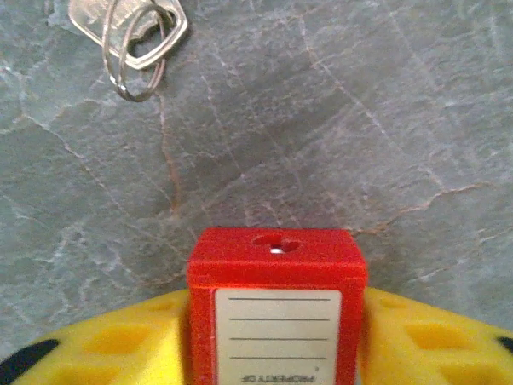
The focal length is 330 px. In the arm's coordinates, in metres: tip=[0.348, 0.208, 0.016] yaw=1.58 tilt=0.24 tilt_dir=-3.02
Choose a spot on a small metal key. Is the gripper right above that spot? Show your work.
Small metal key: at (129, 14)
Going straight down, the gripper lands at: (277, 303)
Offset right in the picture ≈ -0.034 m
Offset up in the picture ≈ 0.074 m
Picture right, in the arm's axes = (cos(yaw), sin(yaw)) = (cos(1.58), sin(1.58)) = (-0.009, 1.000)
Picture up, in the arm's axes = (-sin(yaw), cos(yaw)) = (-1.000, -0.009)
Move = offset right × picture right + offset up × picture up = -0.034 × (-0.009, 1.000) + 0.074 × (-1.000, -0.009) = (-0.074, -0.035) m
New position = tip + move = (0.348, 0.208) + (-0.074, -0.035) = (0.274, 0.173) m
Length of the move = √((-0.074)² + (-0.035)²) = 0.082 m
Lined up (within 0.02 m)? 0.082 ≥ 0.02, so no
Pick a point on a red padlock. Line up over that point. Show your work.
Red padlock: at (277, 309)
Going straight down, the gripper lands at: (277, 303)
Offset right in the picture ≈ 0.000 m
Offset up in the picture ≈ 0.011 m
Picture right, in the arm's axes = (cos(yaw), sin(yaw)) = (cos(1.58), sin(1.58)) = (-0.009, 1.000)
Picture up, in the arm's axes = (-sin(yaw), cos(yaw)) = (-1.000, -0.009)
Move = offset right × picture right + offset up × picture up = 0.000 × (-0.009, 1.000) + 0.011 × (-1.000, -0.009) = (-0.011, 0.000) m
New position = tip + move = (0.348, 0.208) + (-0.011, 0.000) = (0.337, 0.208) m
Length of the move = √((-0.011)² + 0.000²) = 0.011 m
Lined up to begin with (within 0.02 m)? 0.011 < 0.02, so yes
